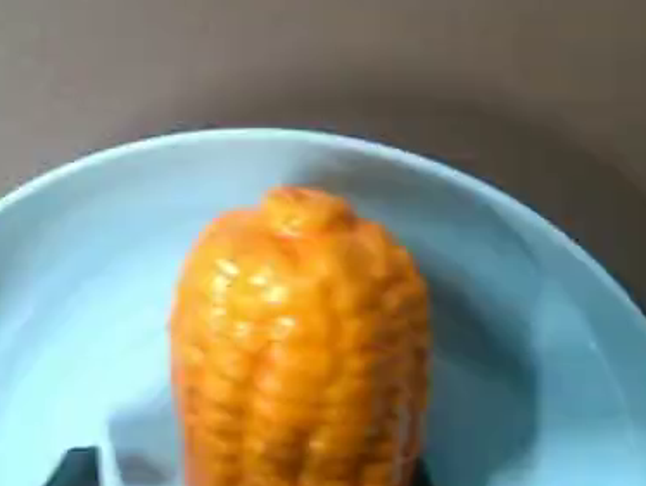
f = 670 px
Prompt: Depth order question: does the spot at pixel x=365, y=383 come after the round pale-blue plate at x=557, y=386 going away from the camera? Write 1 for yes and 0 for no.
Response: 0

